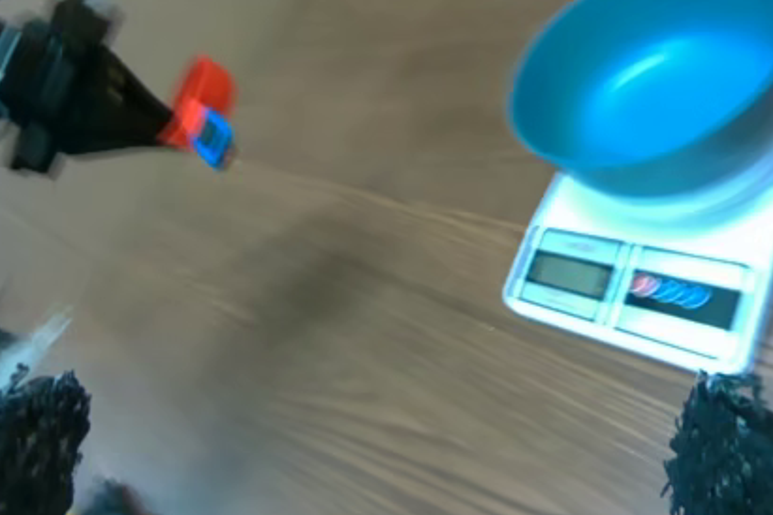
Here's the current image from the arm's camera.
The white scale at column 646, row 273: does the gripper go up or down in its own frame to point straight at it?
Down.
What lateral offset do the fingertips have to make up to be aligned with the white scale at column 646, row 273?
Right by 0.154 m.
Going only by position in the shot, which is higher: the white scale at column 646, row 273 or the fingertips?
The white scale at column 646, row 273.
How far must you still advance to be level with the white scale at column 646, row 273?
0.242 m.
